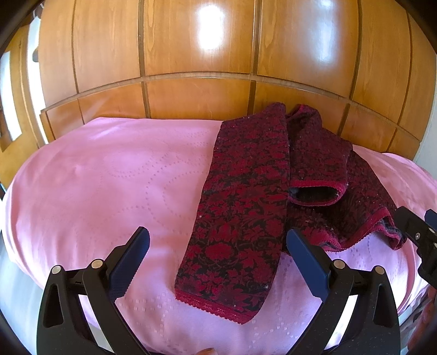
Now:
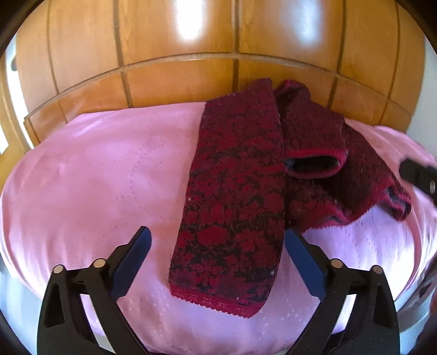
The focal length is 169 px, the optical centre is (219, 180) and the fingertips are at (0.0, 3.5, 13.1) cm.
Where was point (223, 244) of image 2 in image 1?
[227, 259]
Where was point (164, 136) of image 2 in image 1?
[180, 153]
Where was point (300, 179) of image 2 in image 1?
[302, 206]
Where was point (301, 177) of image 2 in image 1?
[303, 205]
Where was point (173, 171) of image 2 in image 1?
[187, 188]
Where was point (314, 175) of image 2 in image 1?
[315, 203]
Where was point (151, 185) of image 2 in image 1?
[165, 199]
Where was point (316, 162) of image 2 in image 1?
[318, 191]
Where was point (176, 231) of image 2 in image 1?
[186, 244]
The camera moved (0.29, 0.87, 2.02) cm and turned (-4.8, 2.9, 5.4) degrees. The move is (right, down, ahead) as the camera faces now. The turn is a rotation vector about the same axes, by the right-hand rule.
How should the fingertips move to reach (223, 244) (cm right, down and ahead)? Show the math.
In image 1: (227, 259)
Lens distortion: small
Without the rotation = (227, 259) rotated by (4.8, -2.9, -5.4) degrees = (225, 242)
Parallax in x = 225 − 223 = 2 px, too small to triangulate
Depth by eye ≈ 12.8 cm
Right of the camera ≈ 0.3 cm
Down from the camera ≈ 5.1 cm
From the fingertips = (right, down, depth) − fingertips = (0.3, 5.1, 12.8) − (0.0, 3.5, 13.1) = (0.3, 1.6, -0.3) cm
Would the fingertips close on that exact spot? maybe
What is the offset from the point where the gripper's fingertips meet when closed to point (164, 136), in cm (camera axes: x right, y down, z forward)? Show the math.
In image 1: (180, 153)
Lens distortion: small
Without the rotation = (180, 153) rotated by (4.8, -2.9, -5.4) degrees = (167, 142)
Parallax in y = 142 − 136 = 6 px, too small to triangulate
Depth by eye ≈ 29.4 cm
Right of the camera ≈ -10.2 cm
Down from the camera ≈ -8.3 cm
From the fingertips = (right, down, depth) − fingertips = (-10.2, -8.3, 29.4) − (0.0, 3.5, 13.1) = (-10.2, -11.8, 16.3) cm
Would the fingertips close on that exact spot? no
